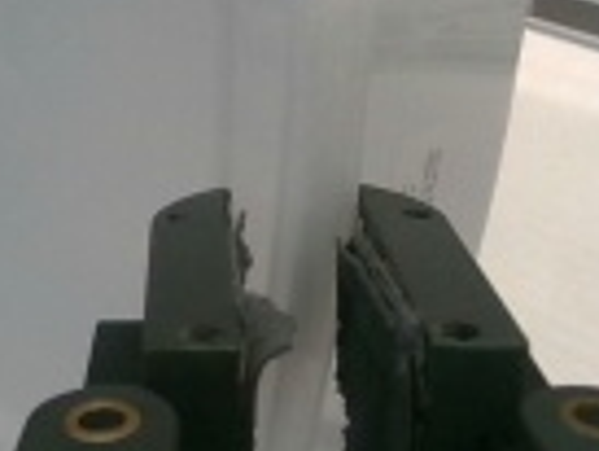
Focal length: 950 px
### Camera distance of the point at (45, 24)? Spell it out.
fourteen centimetres

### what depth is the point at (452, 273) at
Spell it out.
nine centimetres

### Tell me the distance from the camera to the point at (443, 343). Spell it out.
seven centimetres

